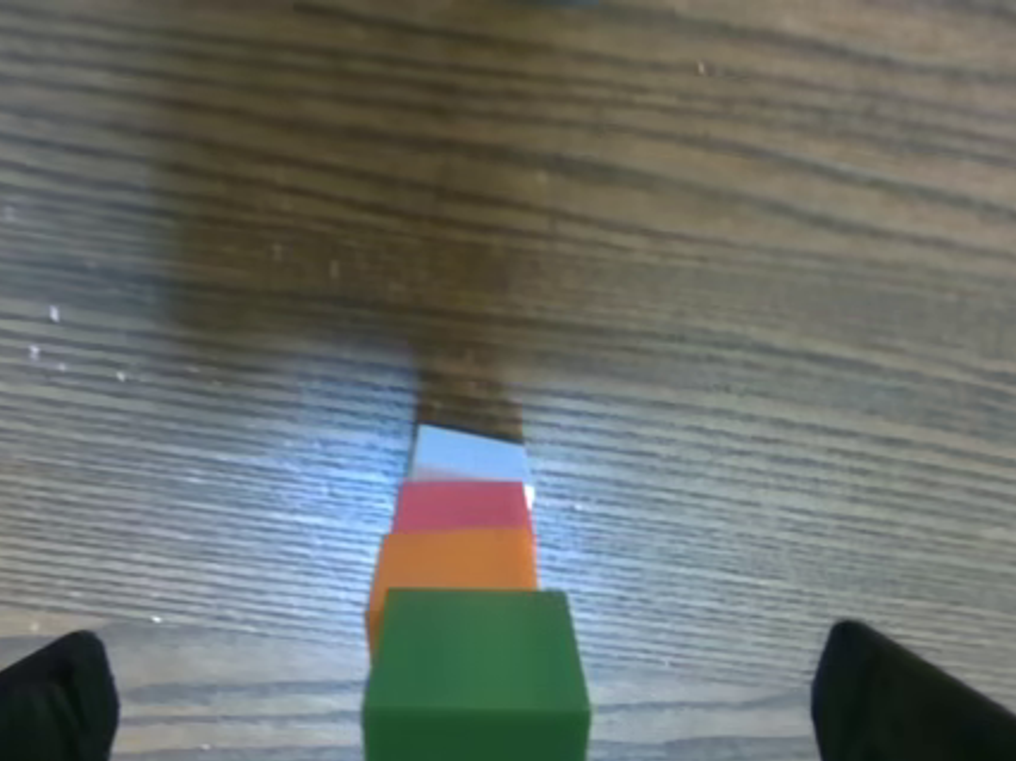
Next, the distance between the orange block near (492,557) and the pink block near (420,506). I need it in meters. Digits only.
0.024

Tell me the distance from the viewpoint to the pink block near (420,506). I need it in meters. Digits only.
0.147

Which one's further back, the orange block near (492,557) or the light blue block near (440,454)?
light blue block

